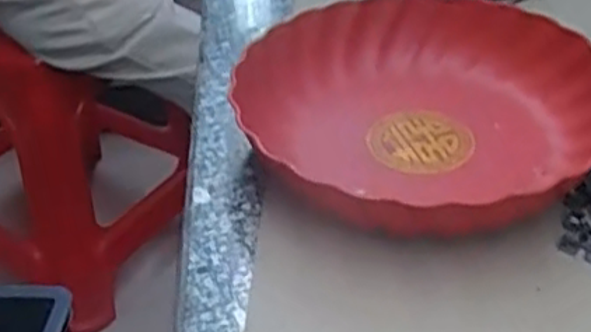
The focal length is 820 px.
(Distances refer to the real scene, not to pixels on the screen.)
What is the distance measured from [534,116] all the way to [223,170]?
216mm

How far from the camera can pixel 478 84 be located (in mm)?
615

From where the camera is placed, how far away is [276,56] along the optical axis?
22.51 inches

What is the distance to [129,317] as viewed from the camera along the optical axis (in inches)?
62.43

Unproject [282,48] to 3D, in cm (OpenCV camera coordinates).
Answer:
(-0.9, -8.3, 57.8)

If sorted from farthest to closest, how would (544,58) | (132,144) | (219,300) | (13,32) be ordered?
(132,144) → (13,32) → (544,58) → (219,300)

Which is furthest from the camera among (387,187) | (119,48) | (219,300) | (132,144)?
(132,144)

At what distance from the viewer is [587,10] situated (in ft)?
2.478

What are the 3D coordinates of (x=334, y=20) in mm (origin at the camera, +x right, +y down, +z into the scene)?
(29, -109, 614)

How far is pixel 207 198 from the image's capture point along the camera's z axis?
1.698 feet

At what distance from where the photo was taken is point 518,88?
0.594 m

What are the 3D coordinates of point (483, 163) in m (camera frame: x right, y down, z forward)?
(0.122, -0.002, 0.528)

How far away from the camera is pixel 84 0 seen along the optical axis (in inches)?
51.34

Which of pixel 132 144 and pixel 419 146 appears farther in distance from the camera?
pixel 132 144

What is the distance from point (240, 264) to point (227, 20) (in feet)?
1.028

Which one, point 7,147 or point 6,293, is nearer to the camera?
point 6,293

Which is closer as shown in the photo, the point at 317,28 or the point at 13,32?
the point at 317,28

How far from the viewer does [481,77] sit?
0.621m

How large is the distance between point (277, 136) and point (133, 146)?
5.398 feet

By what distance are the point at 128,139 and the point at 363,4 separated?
59.63 inches

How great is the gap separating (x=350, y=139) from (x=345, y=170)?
0.134ft

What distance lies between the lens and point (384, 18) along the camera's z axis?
0.632m

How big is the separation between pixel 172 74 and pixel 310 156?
789 millimetres
